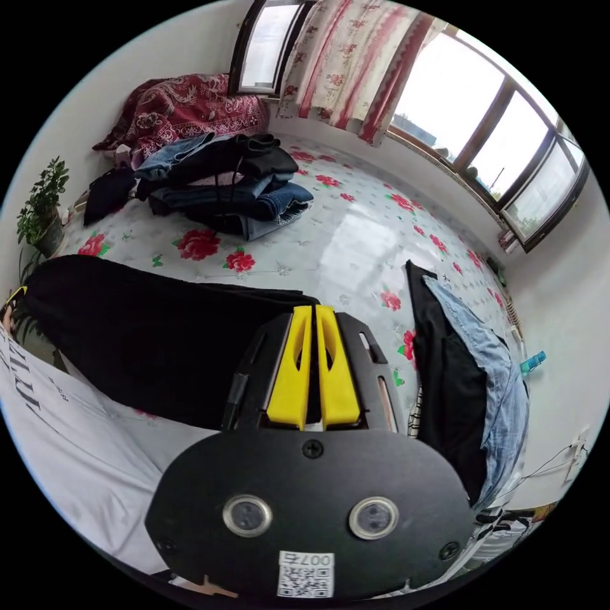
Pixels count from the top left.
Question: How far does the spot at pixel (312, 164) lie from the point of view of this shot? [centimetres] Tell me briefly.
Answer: About 91.5 centimeters.

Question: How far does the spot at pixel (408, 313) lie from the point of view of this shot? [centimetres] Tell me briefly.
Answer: About 54.5 centimeters.

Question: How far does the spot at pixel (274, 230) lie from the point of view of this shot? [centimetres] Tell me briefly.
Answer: About 55.5 centimeters.

